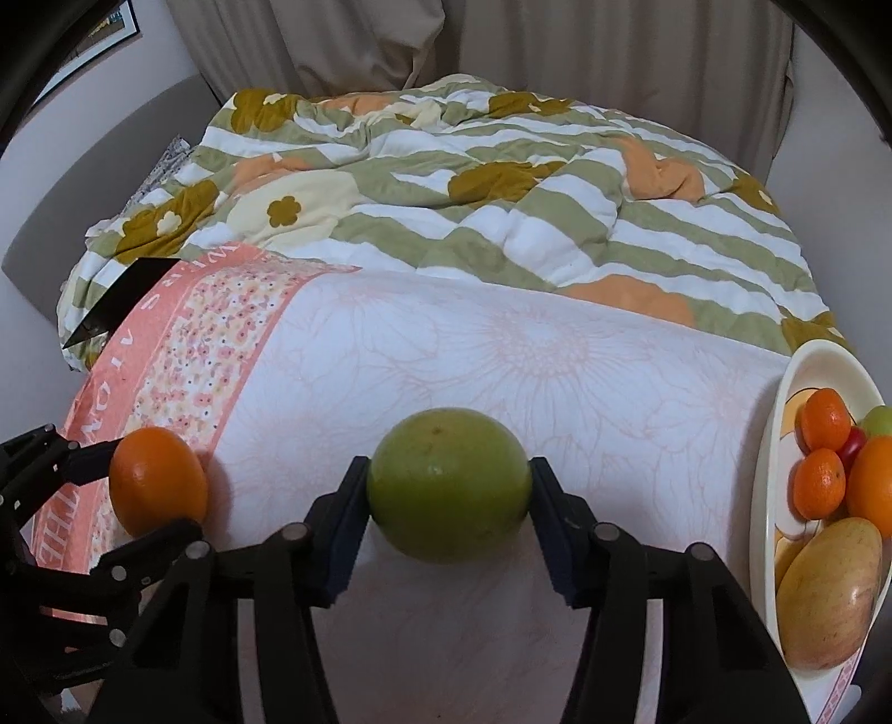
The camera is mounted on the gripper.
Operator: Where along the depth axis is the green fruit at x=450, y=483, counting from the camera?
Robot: 8.7 cm
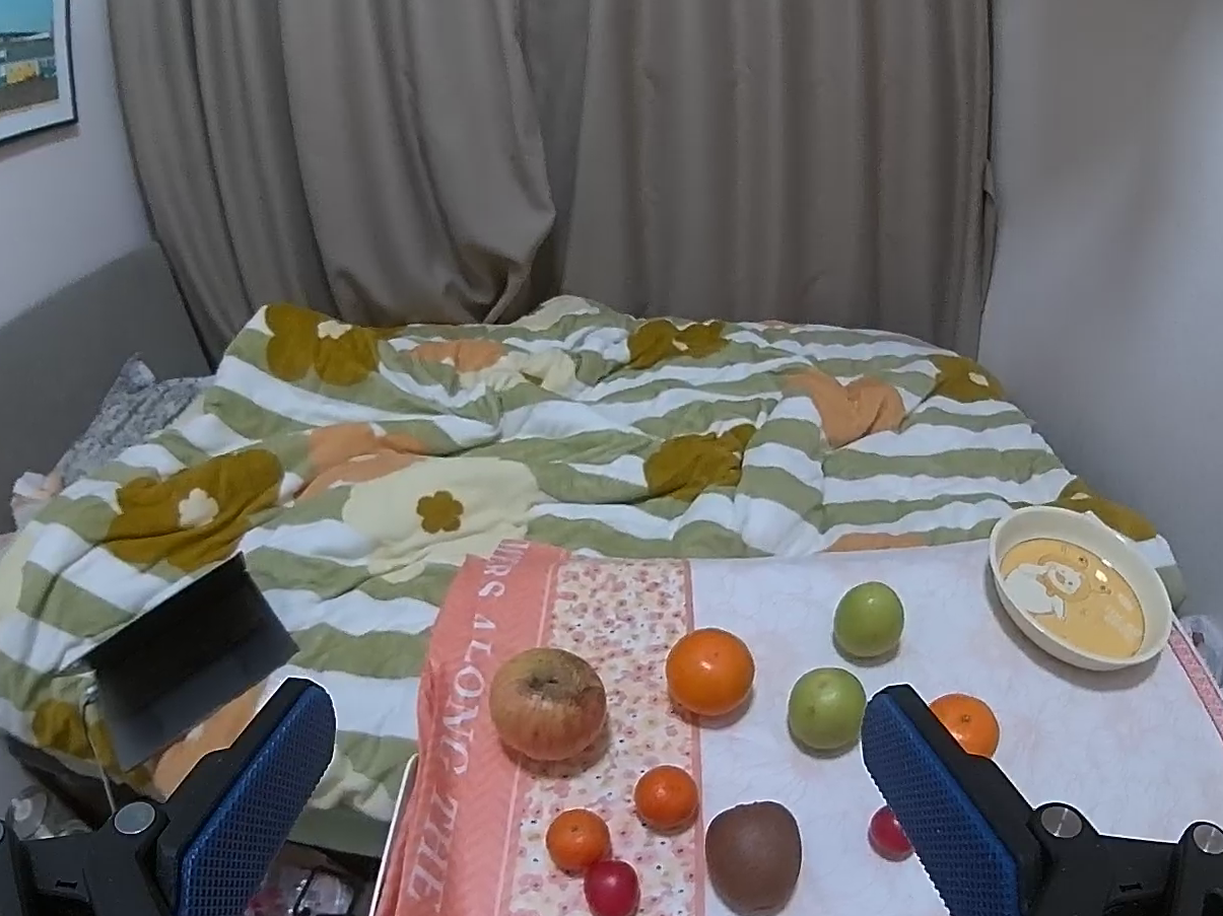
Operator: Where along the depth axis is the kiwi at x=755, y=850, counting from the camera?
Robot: 28.4 cm
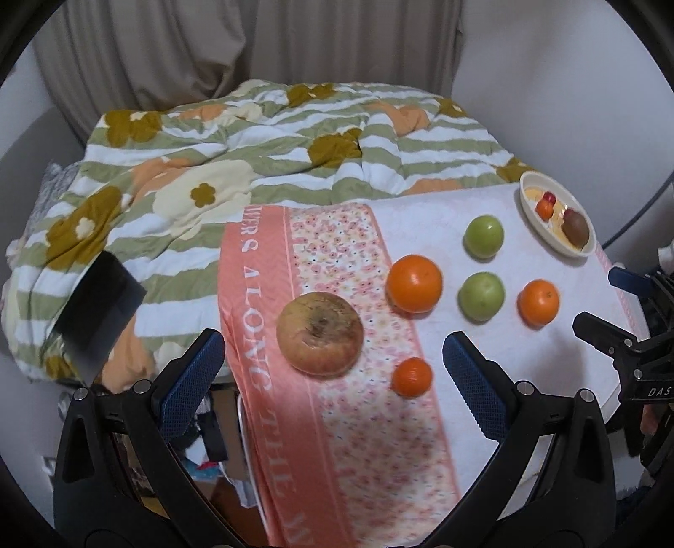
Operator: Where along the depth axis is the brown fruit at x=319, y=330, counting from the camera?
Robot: 18.9 cm
